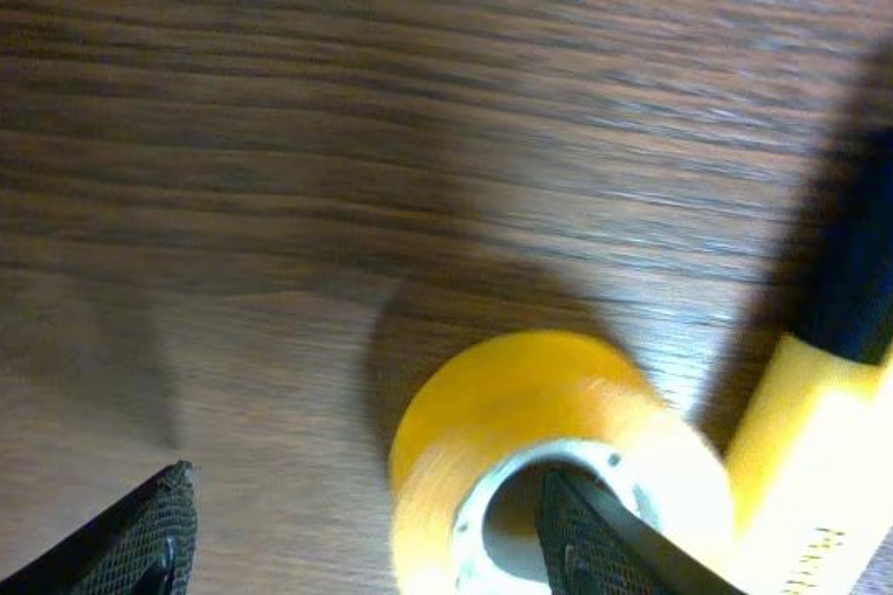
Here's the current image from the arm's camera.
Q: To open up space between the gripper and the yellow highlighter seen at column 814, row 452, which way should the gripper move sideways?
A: left
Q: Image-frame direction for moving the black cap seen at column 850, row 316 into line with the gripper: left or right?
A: left
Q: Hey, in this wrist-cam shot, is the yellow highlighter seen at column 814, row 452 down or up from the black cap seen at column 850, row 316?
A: down
